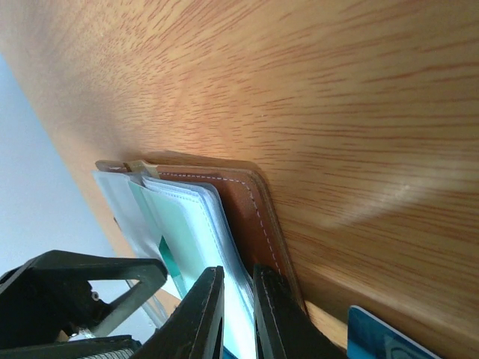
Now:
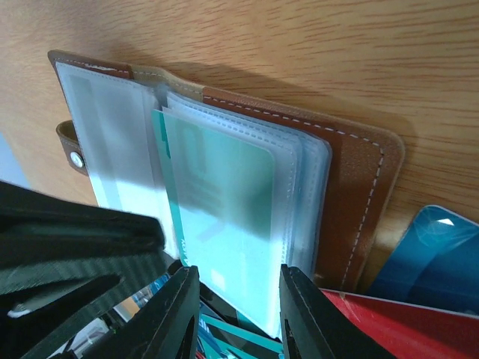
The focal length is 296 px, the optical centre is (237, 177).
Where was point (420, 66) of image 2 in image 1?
[369, 199]
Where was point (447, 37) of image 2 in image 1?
[384, 177]
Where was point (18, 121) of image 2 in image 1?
[83, 177]
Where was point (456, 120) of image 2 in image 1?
[416, 255]
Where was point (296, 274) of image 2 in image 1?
on the gripper
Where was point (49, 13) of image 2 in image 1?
[87, 104]
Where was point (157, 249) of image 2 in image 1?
moved
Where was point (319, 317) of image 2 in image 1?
on the gripper
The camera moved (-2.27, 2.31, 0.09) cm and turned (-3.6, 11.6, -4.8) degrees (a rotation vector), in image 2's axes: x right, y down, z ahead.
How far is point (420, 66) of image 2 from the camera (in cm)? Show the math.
In image 1: (369, 199)
Lens distortion: small
Corrected for the turn = (369, 199) rotated by (3.6, -11.6, 4.8) degrees = (301, 187)
Disparity in y = 187 - 66 = 121 px
Pixels from centre = 187 - 177 = 10 px
Depth = (focal length × move down - pixels from centre × move ahead) / disparity = (296 × 2.31 - 10 × 0.09) / 121 = (683.76 - 0.9) / 121 = 682.86 / 121 = 5.6 cm
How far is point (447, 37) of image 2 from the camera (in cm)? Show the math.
In image 1: (384, 177)
Lens distortion: small
Corrected for the turn = (384, 177) rotated by (3.6, -11.6, 4.8) degrees = (316, 168)
Disparity in x = 316 - 447 = -131 px
Pixels from centre = 316 - 237 = 79 px
Depth = (focal length × move right - pixels from centre × move ahead) / disparity = (296 × (-2.27) - 79 × 0.09) / (-131) = (-671.92 - 7.11) / (-131) = -679.03 / (-131) = 5.2 cm
